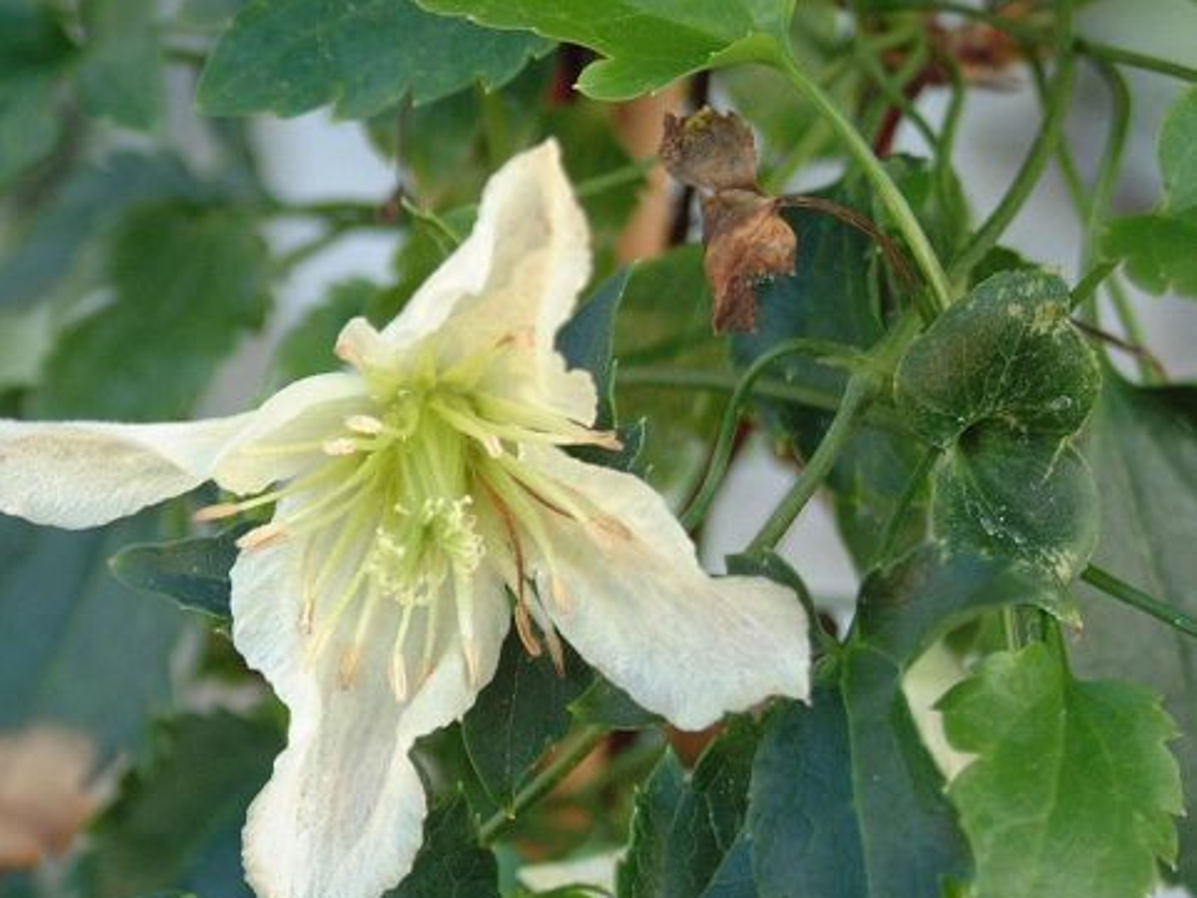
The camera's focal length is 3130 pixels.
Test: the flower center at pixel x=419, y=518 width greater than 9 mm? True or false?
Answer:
True.
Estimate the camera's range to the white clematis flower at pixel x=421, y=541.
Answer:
203 mm.
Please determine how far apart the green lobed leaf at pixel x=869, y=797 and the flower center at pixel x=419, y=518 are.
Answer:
38 mm.
